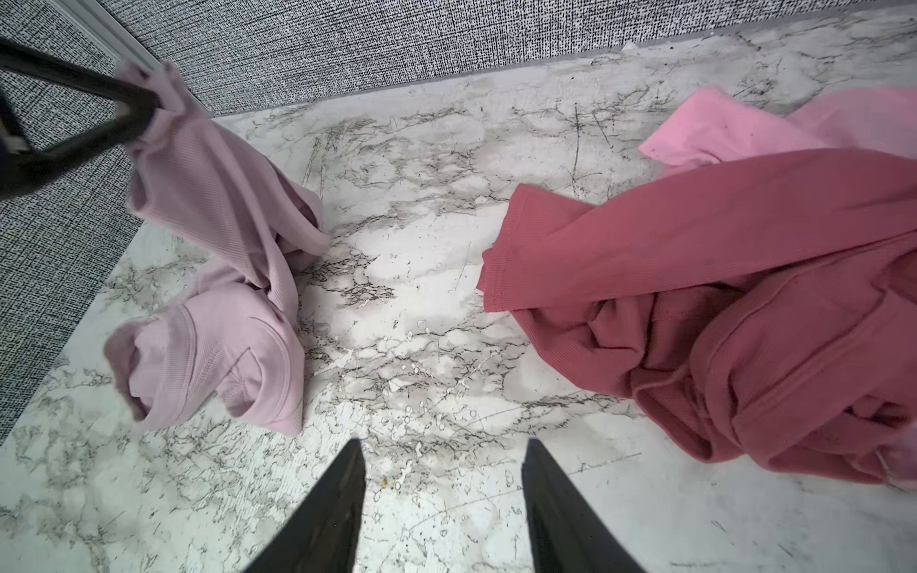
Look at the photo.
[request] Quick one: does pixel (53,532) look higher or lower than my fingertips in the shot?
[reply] lower
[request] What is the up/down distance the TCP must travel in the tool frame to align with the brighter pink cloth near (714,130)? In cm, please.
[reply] up 7.1 cm
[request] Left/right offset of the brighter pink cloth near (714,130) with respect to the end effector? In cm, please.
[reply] right 20.3 cm
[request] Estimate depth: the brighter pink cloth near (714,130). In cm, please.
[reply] 23.7 cm
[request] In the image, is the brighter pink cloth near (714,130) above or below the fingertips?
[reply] above
